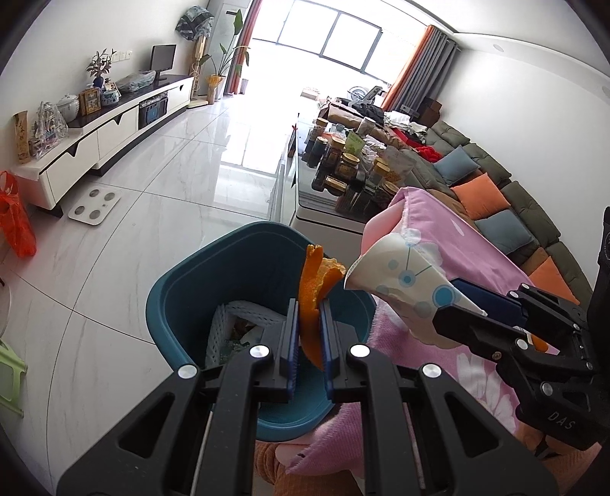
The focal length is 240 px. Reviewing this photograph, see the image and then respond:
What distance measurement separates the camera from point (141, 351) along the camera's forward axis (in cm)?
60.8

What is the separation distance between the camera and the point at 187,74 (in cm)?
195.4

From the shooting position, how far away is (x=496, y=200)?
1.413m

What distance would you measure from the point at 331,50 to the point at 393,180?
4144mm

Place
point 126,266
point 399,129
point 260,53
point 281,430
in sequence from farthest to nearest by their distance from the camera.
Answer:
point 260,53
point 399,129
point 126,266
point 281,430

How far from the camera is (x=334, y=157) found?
103.1cm

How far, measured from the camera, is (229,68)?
2.354 metres

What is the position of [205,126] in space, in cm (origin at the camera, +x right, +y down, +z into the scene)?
(-98.8, -115.4, 188.3)

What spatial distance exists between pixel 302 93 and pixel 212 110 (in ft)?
7.214

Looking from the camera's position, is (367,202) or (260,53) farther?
(260,53)

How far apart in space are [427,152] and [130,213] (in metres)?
2.653

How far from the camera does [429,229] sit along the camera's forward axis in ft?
1.001

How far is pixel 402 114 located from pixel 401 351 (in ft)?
10.544

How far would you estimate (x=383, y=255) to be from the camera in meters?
0.150

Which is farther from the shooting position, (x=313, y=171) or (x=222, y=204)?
(x=222, y=204)

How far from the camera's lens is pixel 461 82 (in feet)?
7.178

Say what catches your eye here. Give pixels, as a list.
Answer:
- open teal bin (179,290)

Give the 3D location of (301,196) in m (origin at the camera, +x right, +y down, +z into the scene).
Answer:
(-0.025, -0.183, 0.848)
